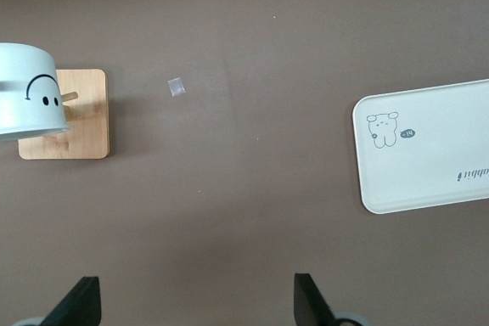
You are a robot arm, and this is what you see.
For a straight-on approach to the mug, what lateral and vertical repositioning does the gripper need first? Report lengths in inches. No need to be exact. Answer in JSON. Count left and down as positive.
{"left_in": 8, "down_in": -4}
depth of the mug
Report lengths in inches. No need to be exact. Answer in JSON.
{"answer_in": 13}
